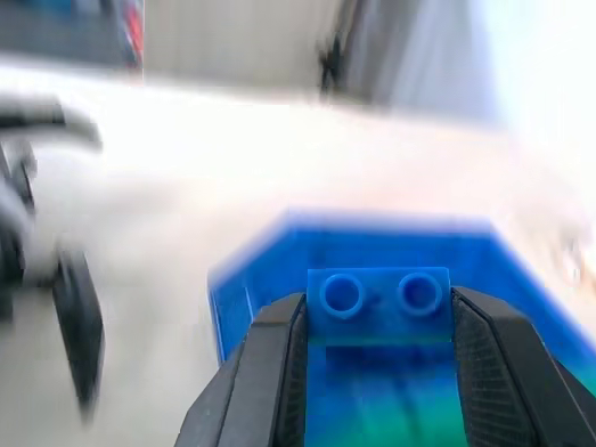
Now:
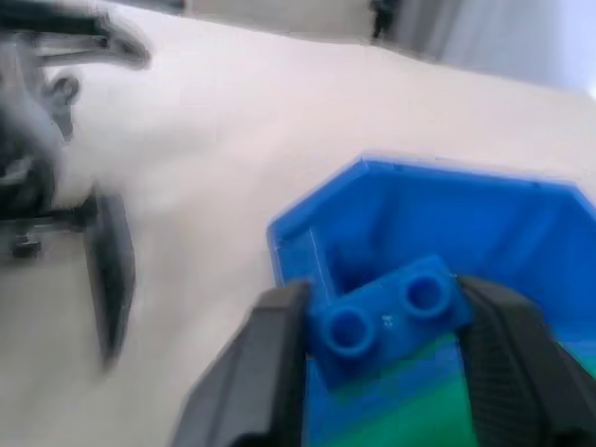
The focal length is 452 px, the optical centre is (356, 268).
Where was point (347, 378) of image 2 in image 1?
moved
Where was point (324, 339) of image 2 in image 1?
on the gripper
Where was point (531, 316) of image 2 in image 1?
on the gripper
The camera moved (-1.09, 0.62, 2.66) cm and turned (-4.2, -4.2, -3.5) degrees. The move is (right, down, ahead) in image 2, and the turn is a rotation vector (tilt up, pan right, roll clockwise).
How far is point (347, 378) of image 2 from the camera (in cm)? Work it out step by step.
Match in image 1: it moved, so can't triangulate
Depth by eye ≈ 8.6 cm
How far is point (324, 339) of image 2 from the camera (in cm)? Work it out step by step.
Match in image 1: it moves with the camera, so can't triangulate
Depth by eye ≈ 8.4 cm
